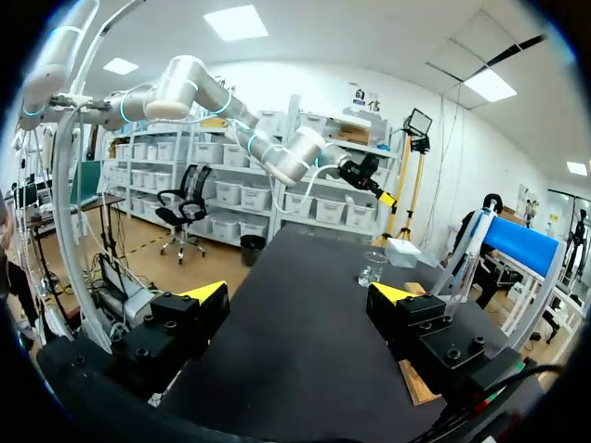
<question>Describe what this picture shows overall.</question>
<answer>A wide-angle view shows a bright indoor workspace with a dark tabletop in the middle and a pair of gripper jaws in the foreground. A jointed robot arm reaches in from the left, in front of shelves stacked with storage bins. An office chair stands near the shelves, and there is more equipment on the right.</answer>
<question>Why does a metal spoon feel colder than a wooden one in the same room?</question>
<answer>Metal conducts heat away from your hand faster than wood does.</answer>
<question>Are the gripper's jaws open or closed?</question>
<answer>Open</answer>
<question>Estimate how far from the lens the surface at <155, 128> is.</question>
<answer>Approximately 2.02 metres.</answer>
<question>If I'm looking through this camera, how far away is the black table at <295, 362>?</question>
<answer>That's 0.24 metres.</answer>
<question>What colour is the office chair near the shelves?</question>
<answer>The office chair is black.</answer>
